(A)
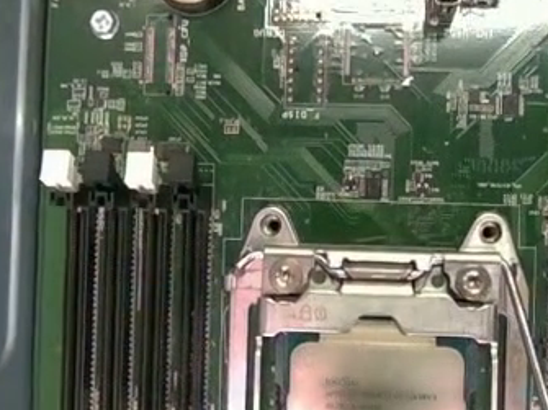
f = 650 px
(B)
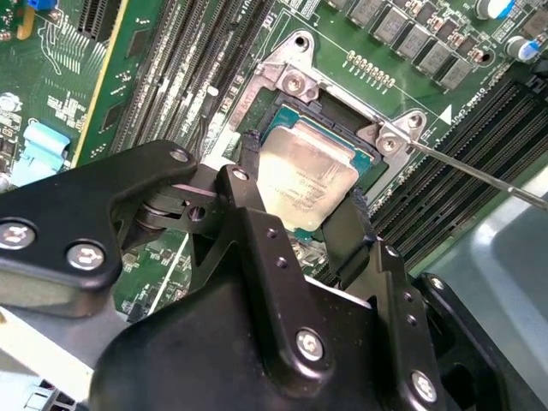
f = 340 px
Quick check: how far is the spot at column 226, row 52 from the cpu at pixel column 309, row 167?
roughly 55 millimetres

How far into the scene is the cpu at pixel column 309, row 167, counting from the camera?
roughly 142 millimetres

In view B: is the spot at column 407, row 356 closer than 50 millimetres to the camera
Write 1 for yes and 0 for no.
0

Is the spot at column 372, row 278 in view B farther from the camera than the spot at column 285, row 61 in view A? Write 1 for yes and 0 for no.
0

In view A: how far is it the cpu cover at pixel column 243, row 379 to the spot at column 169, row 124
roughly 69 millimetres

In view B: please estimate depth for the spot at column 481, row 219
roughly 163 millimetres

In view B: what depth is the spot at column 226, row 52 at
roughly 127 millimetres

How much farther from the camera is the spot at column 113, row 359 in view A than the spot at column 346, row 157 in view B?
28 millimetres

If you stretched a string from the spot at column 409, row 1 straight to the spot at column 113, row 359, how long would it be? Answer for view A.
roughly 120 millimetres

